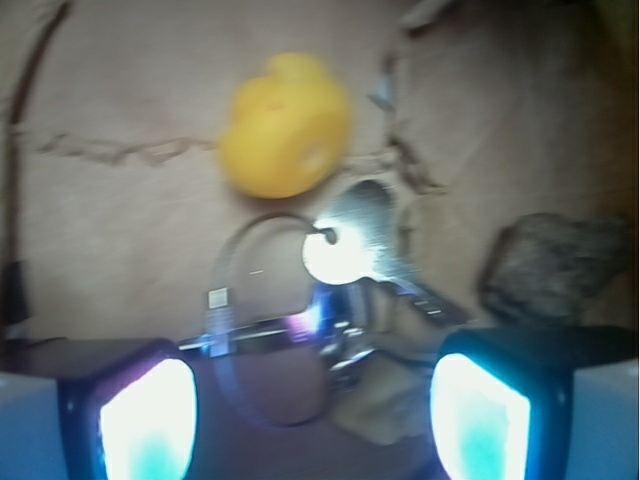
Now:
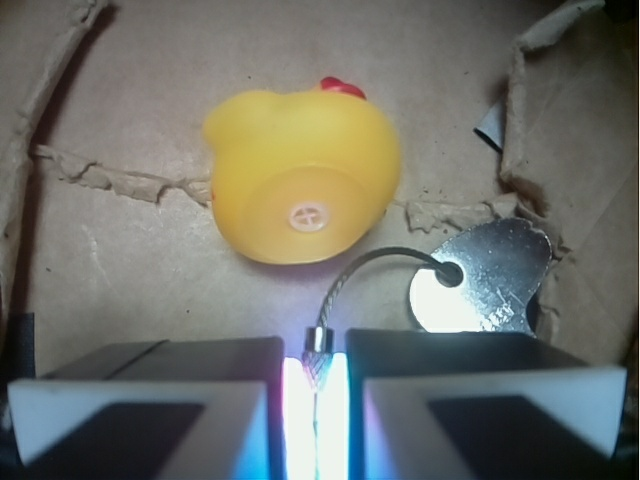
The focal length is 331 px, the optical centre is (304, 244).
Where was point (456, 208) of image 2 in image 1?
[355, 158]
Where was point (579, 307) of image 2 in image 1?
[449, 228]
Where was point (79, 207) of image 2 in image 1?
[57, 171]
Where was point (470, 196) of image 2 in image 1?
[366, 148]
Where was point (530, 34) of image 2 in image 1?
[411, 15]
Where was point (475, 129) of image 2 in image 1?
[368, 95]
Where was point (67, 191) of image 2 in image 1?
[46, 159]
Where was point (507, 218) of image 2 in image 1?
[392, 163]
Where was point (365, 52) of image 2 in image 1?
[280, 32]
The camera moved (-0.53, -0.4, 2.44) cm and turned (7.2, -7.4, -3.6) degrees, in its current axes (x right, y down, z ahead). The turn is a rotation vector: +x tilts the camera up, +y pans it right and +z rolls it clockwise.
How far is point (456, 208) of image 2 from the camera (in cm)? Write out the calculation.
In image 1: (355, 158)
Lens distortion: small
Without the rotation = (355, 158) rotated by (-7.2, 7.4, 3.6) degrees = (402, 204)
Disparity in x = 402 - 456 = -54 px
Pixels from centre = 402 - 304 = 98 px
Depth = (focal length × move right - pixels from centre × move ahead) / disparity = (331 × (-0.53) - 98 × 2.44) / (-54) = (-175.43 - 239.12) / (-54) = -414.55 / (-54) = 7.7 cm
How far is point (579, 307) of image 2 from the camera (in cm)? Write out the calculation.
In image 1: (449, 228)
Lens distortion: too large to triangulate
Depth by eye ≈ 7.2 cm
